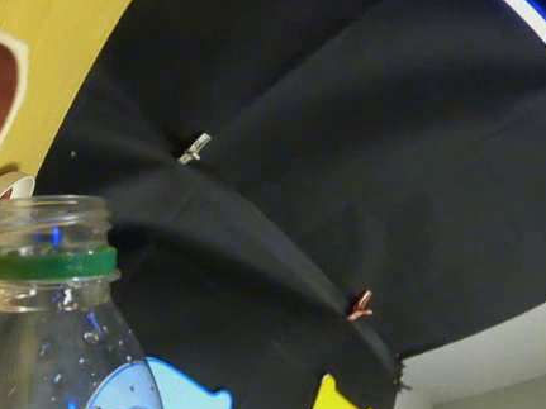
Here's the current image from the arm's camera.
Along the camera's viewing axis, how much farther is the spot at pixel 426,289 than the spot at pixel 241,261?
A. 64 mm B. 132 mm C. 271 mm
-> C
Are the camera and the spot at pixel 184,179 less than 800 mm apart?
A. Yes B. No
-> B
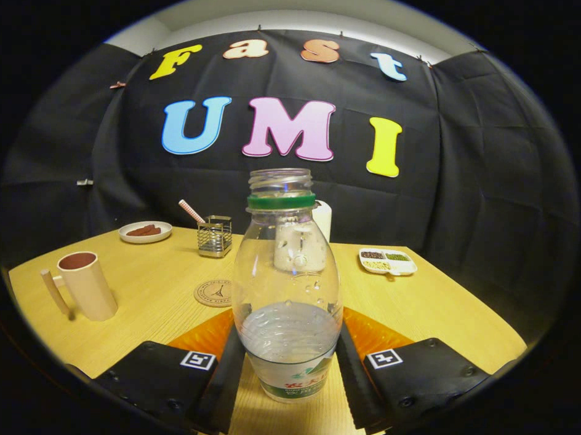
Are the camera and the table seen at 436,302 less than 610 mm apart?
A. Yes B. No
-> A
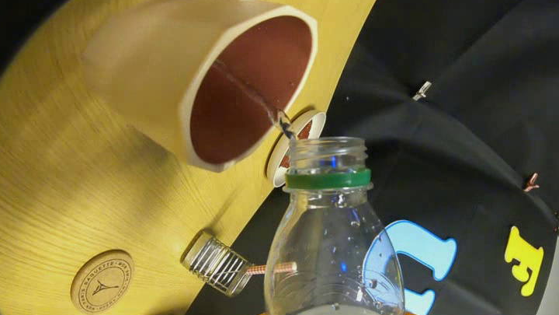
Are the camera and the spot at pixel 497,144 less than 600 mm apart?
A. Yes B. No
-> B
